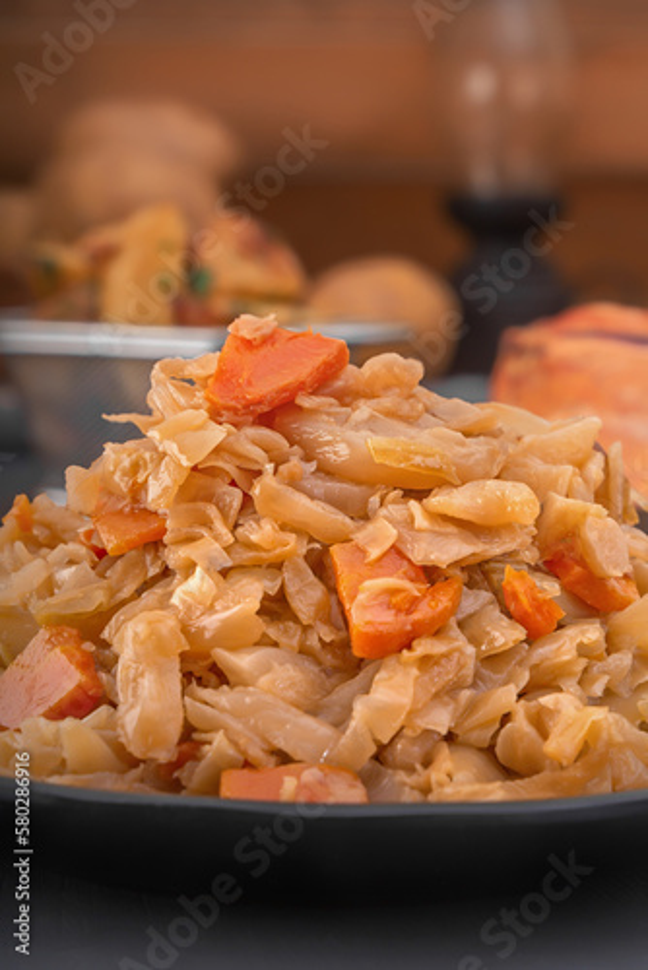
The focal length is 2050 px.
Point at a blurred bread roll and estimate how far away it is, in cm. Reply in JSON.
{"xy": [132, 165], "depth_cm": 94.2}
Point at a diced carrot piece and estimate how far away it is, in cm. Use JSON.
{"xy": [293, 784], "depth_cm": 39.7}
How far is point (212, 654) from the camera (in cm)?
41.5
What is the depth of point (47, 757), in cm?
41.1
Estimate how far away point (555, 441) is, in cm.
44.5
